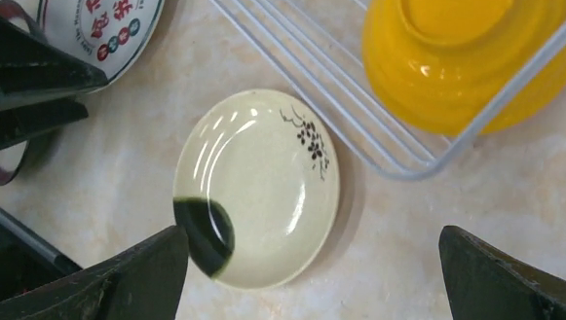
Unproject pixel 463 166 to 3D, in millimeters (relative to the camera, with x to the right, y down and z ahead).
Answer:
(112, 4, 253)

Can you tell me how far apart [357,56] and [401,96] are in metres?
0.083

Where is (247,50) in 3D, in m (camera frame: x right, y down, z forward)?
(-0.028, -0.092, 0.360)

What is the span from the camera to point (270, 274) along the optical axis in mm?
306

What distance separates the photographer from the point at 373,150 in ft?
0.945

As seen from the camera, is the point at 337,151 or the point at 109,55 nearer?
the point at 337,151

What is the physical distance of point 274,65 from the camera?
0.339 m

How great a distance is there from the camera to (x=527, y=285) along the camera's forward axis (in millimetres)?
85

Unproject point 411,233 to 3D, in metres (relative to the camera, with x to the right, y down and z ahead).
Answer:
(0.083, 0.048, 0.265)

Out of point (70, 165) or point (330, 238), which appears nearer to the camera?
point (330, 238)

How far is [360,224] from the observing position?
0.285m

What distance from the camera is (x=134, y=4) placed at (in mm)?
439

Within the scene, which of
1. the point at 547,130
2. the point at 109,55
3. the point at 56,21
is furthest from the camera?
the point at 56,21

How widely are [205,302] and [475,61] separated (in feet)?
0.898

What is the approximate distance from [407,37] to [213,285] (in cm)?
24.4

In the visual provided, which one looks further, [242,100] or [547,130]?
[242,100]

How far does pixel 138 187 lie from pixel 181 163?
0.074 m

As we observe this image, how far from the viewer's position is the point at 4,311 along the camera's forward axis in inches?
3.13

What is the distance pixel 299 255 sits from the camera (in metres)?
0.295

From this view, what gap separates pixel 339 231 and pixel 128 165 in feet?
0.761

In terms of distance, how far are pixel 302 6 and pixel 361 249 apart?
0.194 meters

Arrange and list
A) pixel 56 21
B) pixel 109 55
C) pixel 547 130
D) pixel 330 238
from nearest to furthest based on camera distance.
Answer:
pixel 547 130, pixel 330 238, pixel 109 55, pixel 56 21

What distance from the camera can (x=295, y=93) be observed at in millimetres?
329
